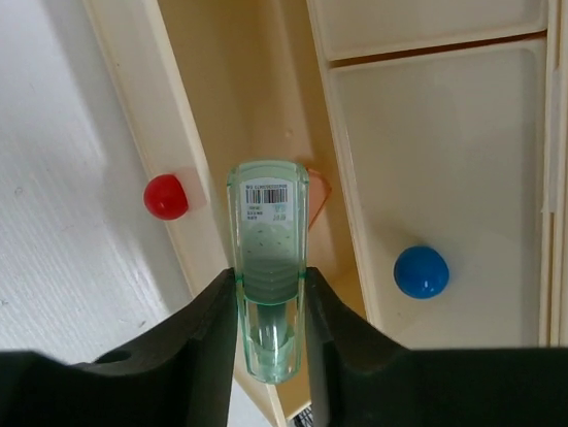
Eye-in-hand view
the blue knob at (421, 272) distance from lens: 5.6 inches.
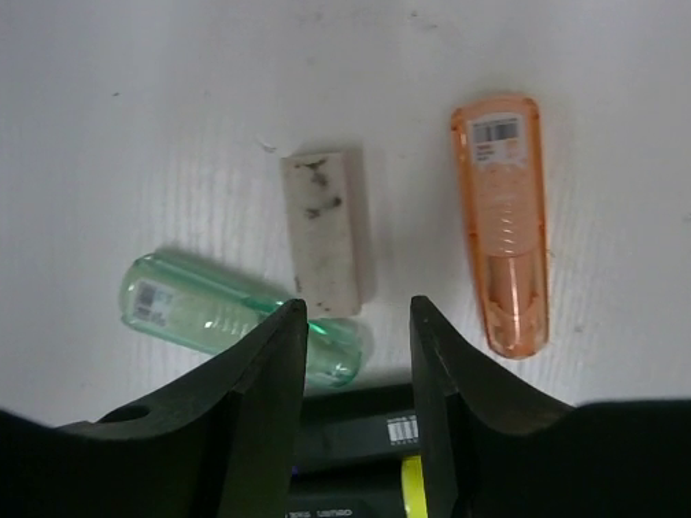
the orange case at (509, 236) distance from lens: 6.4 inches.
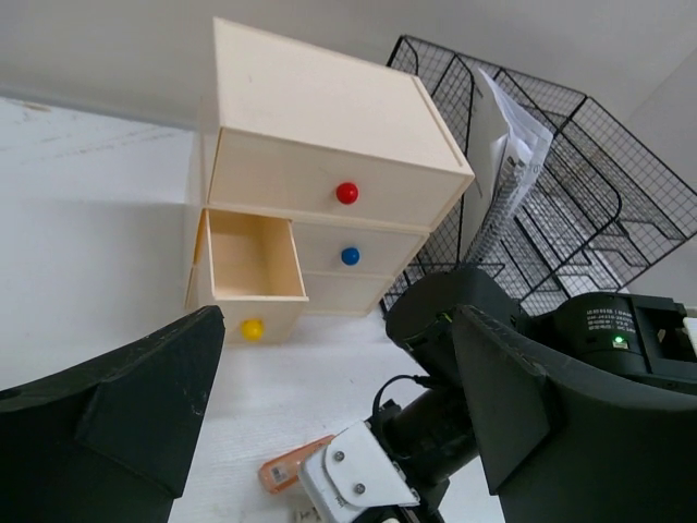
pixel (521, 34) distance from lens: 26.7 inches.
